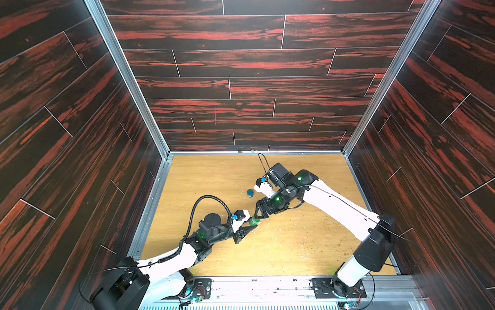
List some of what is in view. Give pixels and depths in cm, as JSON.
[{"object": "front aluminium rail", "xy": [229, 292], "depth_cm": 75.1}]
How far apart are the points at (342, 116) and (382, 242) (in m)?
0.812
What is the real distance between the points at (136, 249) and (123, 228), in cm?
11.8
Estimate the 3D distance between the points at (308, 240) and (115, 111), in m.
1.023
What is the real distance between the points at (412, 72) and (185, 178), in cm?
116.9
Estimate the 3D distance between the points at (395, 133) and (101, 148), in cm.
123.0
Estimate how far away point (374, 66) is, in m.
0.841
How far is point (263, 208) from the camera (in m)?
0.677
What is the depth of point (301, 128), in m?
1.114
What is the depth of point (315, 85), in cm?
90.4
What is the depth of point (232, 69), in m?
0.831
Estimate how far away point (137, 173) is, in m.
0.955
